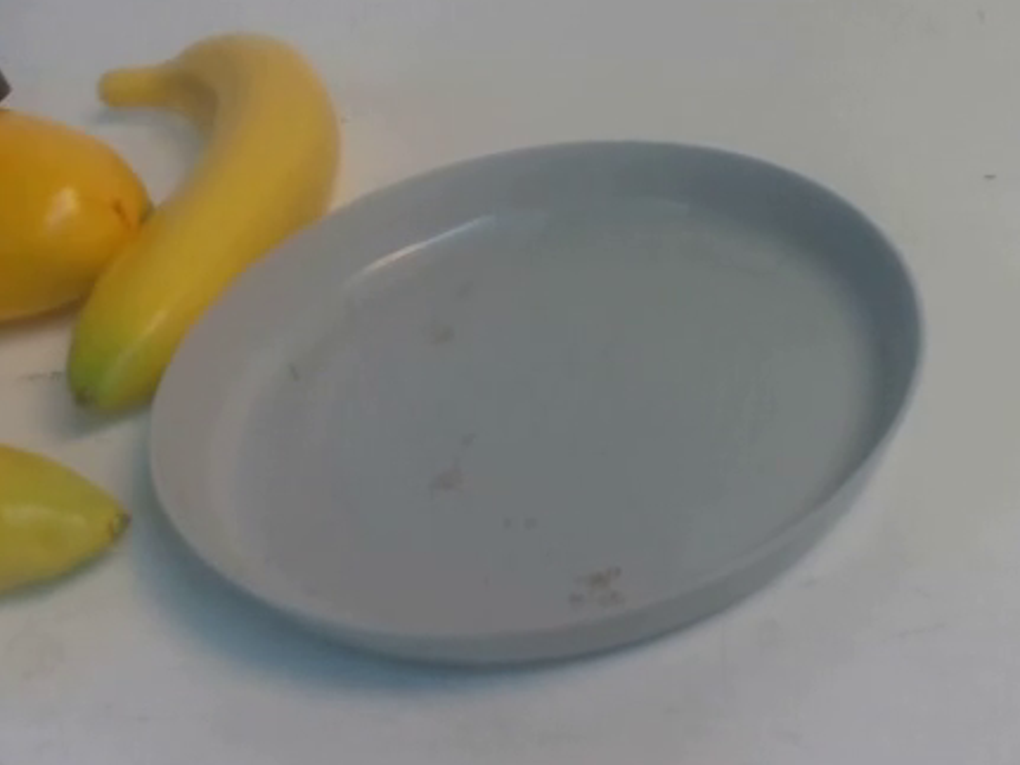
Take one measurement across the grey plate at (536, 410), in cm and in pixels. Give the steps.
True size: about 18.8 cm
Edges: (157, 495), (922, 315)
Size in the image = sqrt((922 - 157)^2 + (495 - 315)^2) = 786 px
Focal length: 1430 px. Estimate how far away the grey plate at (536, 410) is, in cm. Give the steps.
Distance from the camera = focal length * true size / size in the image = 1430 * 18.8 / 786 = 34.2 cm
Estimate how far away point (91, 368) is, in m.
0.372
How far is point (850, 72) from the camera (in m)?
0.482
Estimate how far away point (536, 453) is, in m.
0.347
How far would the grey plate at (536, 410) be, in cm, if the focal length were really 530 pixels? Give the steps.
Distance from the camera = focal length * true size / size in the image = 530 * 18.8 / 786 = 12.7 cm
